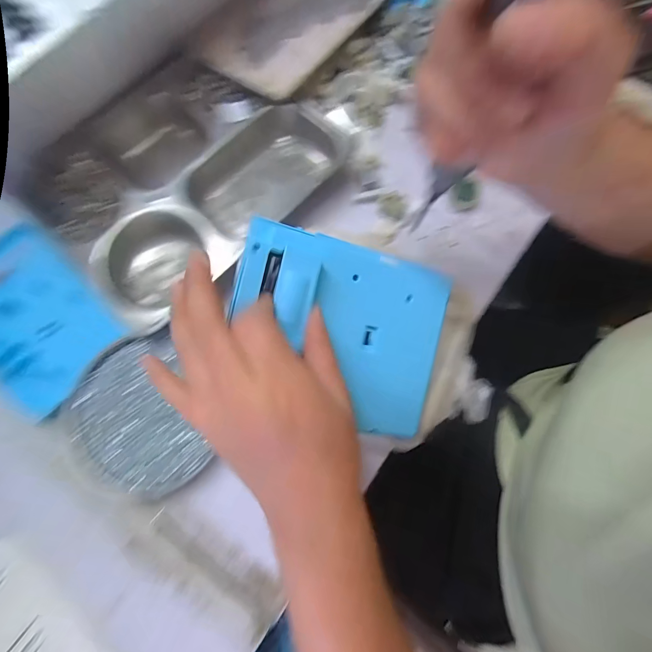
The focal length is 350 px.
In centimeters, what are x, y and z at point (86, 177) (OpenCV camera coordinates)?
(-22.9, -14.2, 33.7)

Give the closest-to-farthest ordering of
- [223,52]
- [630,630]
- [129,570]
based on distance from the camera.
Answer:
1. [630,630]
2. [129,570]
3. [223,52]

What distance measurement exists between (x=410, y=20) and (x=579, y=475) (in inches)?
18.65

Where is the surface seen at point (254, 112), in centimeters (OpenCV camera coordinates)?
(-7.5, -22.4, 36.9)

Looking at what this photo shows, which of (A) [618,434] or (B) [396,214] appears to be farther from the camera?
(B) [396,214]

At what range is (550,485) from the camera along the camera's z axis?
24.0 cm

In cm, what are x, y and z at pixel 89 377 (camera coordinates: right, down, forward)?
(-21.1, 4.6, 31.5)

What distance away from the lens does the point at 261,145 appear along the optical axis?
1.291 ft

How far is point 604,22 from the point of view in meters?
0.12

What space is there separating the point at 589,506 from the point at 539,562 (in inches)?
2.16

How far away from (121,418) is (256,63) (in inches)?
14.66

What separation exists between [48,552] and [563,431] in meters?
0.41

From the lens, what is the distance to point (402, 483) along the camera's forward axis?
0.40 metres

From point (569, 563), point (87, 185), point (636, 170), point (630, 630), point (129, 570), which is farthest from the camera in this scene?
point (87, 185)

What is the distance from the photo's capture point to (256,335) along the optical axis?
0.18 metres

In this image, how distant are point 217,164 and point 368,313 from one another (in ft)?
0.86

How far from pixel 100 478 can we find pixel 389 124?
17.99 inches

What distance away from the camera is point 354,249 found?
244 mm

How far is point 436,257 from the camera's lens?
0.37 m

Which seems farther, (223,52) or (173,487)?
(223,52)

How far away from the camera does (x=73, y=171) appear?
1.098 feet

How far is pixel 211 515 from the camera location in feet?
0.98

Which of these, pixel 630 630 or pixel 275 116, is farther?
pixel 275 116
